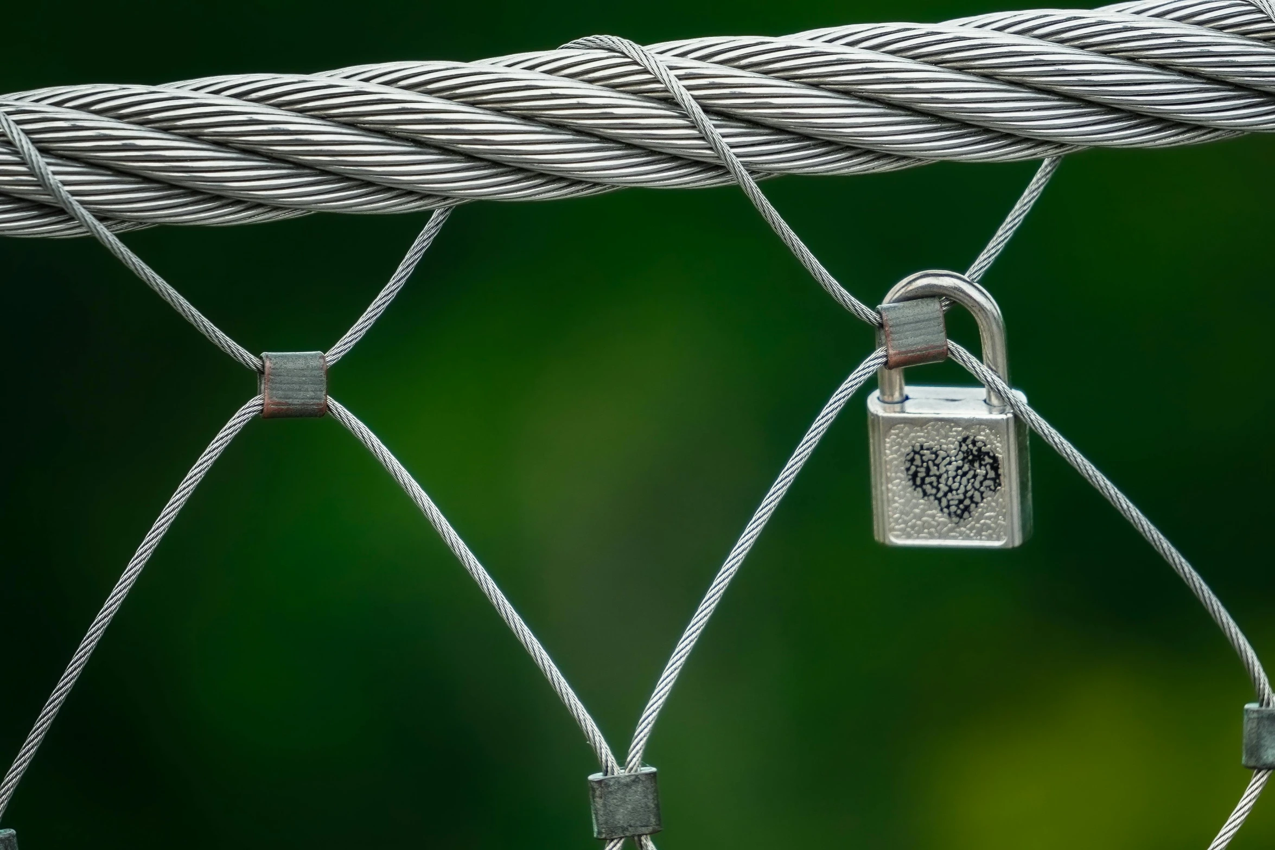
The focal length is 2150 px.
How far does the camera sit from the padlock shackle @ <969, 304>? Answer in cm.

About 37.6 cm from the camera.

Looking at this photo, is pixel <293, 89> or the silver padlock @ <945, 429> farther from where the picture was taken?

That's the silver padlock @ <945, 429>.

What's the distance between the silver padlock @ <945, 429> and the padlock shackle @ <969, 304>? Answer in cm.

approx 2.3 cm

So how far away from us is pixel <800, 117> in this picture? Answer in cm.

Roughly 33.0 cm from the viewpoint.

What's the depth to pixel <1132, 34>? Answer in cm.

That's 33.1 cm.

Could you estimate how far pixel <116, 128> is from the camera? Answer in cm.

It's roughly 33.2 cm from the lens.

